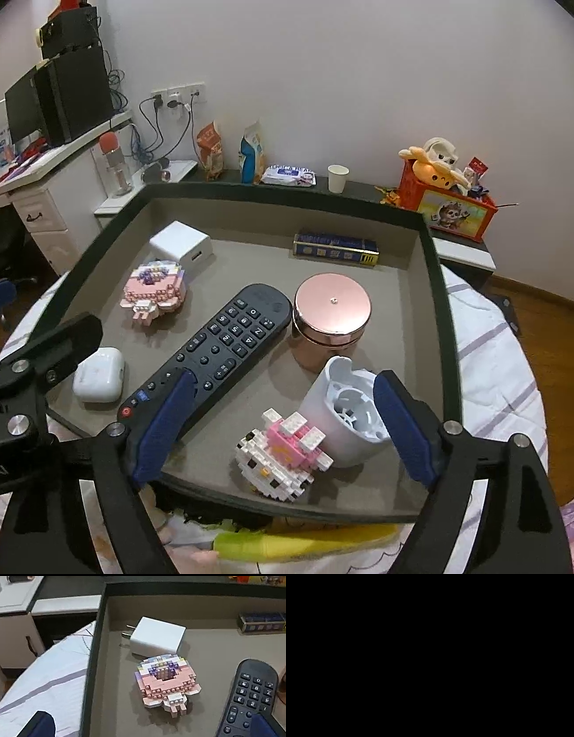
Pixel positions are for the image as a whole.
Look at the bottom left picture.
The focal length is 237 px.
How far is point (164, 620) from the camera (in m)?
0.286
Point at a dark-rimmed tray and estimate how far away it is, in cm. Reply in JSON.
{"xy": [87, 699], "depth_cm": 16.2}
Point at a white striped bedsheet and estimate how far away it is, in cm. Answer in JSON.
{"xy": [34, 699], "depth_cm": 21.5}
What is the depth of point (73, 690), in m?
0.226
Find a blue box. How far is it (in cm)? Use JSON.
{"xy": [266, 622], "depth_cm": 27.3}
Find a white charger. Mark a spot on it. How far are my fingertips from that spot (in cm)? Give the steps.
Where the fingertips would meet: at (150, 706), depth ≈ 13.1 cm
White charger: at (158, 636), depth ≈ 24.1 cm
Ahead = object depth − fingertip depth = 24.1 − 13.1 = 11.0 cm
Right of the fingertips ≈ 0.8 cm
Down from the fingertips ≈ -4.3 cm
Total distance = √(ahead² + right² + down²) = √(11.0² + 0.8² + (-4.3)²) = 11.8 cm
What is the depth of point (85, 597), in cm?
85.6
